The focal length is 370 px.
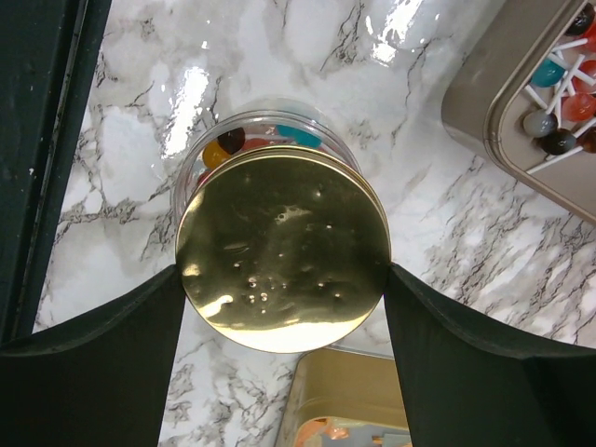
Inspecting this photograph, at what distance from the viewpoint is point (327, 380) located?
236 millimetres

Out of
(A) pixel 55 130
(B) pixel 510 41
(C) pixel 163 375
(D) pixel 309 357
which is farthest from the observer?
(D) pixel 309 357

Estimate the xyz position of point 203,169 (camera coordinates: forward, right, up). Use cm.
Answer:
(18.4, -4.9, 2.8)

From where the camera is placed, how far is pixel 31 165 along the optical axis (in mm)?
213

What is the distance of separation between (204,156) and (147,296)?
0.303 feet

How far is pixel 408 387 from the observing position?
0.388 feet

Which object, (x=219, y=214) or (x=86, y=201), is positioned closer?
(x=219, y=214)

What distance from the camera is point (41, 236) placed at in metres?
0.233

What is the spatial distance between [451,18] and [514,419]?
0.179 meters

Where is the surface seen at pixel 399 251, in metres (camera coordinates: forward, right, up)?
(0.230, 0.062, -0.017)

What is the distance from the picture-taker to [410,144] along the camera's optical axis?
202 millimetres

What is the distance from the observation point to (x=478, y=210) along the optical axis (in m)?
0.217

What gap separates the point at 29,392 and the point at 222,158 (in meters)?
0.131

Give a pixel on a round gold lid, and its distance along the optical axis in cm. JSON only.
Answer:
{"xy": [280, 246], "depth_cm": 13.4}

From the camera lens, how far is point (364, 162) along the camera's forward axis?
207 mm

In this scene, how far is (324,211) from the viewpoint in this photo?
129 millimetres

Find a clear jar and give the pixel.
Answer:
[252, 126]

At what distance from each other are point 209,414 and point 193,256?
0.219m

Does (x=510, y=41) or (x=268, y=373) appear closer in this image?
(x=510, y=41)
